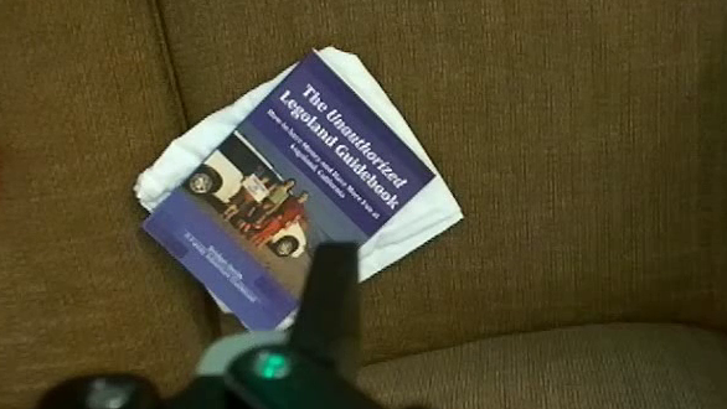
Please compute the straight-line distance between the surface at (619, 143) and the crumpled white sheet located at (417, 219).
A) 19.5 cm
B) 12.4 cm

A)

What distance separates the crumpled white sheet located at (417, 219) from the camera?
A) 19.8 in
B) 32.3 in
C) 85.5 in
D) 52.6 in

B)

